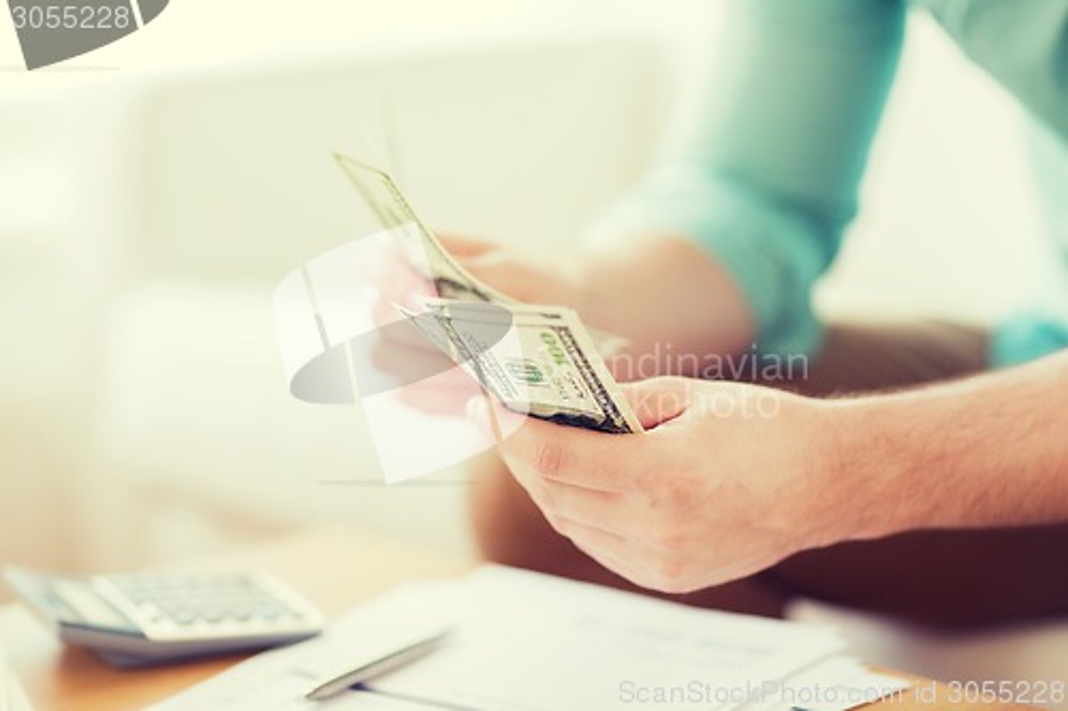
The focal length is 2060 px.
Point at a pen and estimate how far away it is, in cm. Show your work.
Location: (374, 665)
Opposite edges: (304, 697), (449, 630)
Apparent size = √((449 - 304)² + (697 - 630)²) = 160 px
Real size ≈ 7.5 cm
Depth = focal length × real size / apparent size = 2060 × 7.5 / 160 = 96.6 cm
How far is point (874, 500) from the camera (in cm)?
95.0
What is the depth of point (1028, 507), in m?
1.001
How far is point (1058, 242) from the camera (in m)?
1.274
